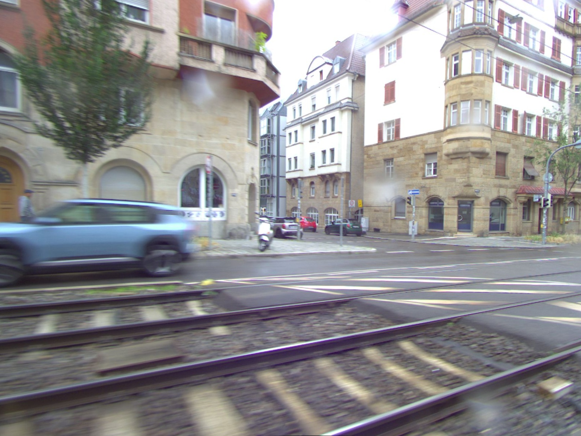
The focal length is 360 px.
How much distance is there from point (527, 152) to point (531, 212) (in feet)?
15.5

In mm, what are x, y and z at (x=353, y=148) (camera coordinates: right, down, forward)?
(6593, -7032, 37136)

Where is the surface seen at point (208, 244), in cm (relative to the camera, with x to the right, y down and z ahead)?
(-186, 59, 831)

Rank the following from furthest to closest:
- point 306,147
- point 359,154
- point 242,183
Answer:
point 306,147
point 359,154
point 242,183

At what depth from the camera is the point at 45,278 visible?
685 centimetres

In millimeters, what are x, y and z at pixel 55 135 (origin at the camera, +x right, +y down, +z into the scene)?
(-6638, -2243, 10629)

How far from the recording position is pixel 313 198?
1657 inches

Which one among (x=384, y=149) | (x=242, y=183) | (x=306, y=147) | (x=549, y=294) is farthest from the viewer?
(x=306, y=147)

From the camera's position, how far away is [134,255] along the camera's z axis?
7528 mm

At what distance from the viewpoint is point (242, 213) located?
54.5 feet

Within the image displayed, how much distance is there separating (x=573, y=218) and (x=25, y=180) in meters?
40.0

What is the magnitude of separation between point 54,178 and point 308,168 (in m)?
32.0

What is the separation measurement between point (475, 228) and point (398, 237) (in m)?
6.41

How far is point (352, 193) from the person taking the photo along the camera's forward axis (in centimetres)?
3194

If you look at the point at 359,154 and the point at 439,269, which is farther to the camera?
the point at 359,154

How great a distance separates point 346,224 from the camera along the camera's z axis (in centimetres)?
2842

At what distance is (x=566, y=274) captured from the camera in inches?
339

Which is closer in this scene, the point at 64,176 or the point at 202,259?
the point at 202,259

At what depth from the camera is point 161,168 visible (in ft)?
49.0

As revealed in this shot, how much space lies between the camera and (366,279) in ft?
24.2

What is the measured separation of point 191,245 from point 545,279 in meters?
7.96

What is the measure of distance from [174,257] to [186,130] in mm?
8778

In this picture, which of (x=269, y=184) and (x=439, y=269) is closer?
(x=439, y=269)
